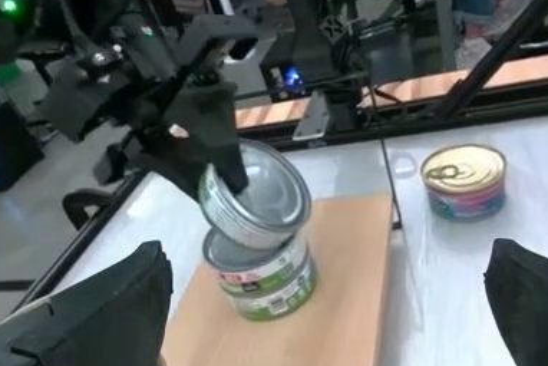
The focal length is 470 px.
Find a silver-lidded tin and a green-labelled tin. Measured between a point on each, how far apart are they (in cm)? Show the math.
Silver-lidded tin: pixel (260, 216), depth: about 35.2 cm
Green-labelled tin: pixel (254, 271), depth: about 37.5 cm
Difference across the image: about 4.7 cm
Depth difference = 37.5 - 35.2 = 2.3 cm
Distance = sqrt(difference across the image^2 + depth difference^2) = sqrt(4.7^2 + 2.3^2) = 5.2 cm
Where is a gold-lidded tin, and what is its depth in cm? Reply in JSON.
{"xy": [464, 171], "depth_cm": 51.0}
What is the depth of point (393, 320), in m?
0.430
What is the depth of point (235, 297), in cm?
39.6
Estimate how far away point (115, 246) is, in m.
0.686
